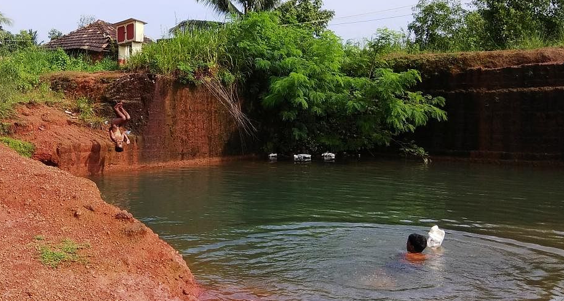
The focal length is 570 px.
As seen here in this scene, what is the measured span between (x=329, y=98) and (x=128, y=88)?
19.1 feet

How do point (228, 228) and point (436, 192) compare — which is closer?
point (228, 228)

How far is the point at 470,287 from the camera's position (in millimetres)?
5737

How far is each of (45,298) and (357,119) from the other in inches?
569

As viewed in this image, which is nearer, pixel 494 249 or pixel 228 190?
pixel 494 249

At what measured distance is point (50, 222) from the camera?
518 cm

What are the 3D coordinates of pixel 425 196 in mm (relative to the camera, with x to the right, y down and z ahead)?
(2747, 873, 11150)

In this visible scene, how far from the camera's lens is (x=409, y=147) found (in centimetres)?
1868

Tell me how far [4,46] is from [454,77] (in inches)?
569

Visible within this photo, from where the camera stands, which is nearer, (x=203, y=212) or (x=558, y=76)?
(x=203, y=212)

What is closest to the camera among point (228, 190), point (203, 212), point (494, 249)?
point (494, 249)

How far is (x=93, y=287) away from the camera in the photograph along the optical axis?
4.33 m

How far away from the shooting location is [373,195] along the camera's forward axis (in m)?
11.2

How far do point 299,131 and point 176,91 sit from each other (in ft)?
13.1

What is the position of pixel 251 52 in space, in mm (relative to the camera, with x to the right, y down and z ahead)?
(-904, -2936, 17032)

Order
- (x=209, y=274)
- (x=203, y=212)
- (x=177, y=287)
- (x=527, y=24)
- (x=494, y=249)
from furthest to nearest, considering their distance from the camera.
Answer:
(x=527, y=24) → (x=203, y=212) → (x=494, y=249) → (x=209, y=274) → (x=177, y=287)

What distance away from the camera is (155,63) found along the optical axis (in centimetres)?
1572

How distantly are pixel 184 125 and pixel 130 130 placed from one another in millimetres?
1744

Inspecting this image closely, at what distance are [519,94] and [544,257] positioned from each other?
11407 mm

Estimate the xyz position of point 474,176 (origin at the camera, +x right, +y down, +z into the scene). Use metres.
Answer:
(4.61, 0.62, 14.03)

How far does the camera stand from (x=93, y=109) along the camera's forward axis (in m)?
14.8

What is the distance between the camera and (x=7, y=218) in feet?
17.0

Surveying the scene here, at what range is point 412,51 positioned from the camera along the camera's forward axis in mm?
20758
